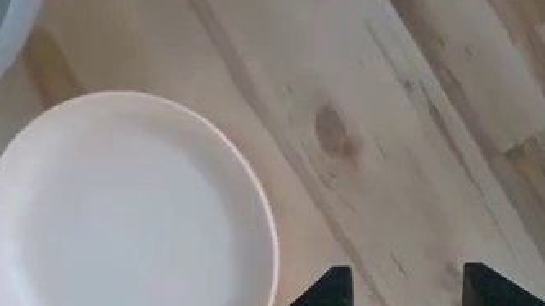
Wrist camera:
In this picture, how far from the camera is pixel [288, 190] (m)? Use a full sentence.
Pixel [288, 190] appears at a camera distance of 0.311 m.
Give the depth of pixel [382, 25] relative to the camera. (in m) Use a full sentence.
From the lens, pixel [382, 25] is about 0.295 m away.
Quick one: depth of pixel [409, 182] (m)? Use a full sentence.
From the lens, pixel [409, 182] is about 0.290 m away.
